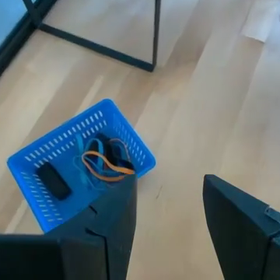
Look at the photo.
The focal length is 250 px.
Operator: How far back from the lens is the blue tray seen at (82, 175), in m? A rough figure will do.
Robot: Roughly 0.34 meters from the viewpoint.
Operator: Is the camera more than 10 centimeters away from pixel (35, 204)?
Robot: Yes.
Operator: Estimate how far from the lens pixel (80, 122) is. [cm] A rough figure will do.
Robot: The camera is 34 centimeters from pixel (80, 122).
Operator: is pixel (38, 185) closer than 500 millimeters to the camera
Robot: Yes.
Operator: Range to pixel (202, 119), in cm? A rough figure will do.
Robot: That's 39 centimeters.
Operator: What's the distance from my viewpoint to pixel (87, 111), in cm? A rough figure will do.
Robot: 33 centimeters from the camera.
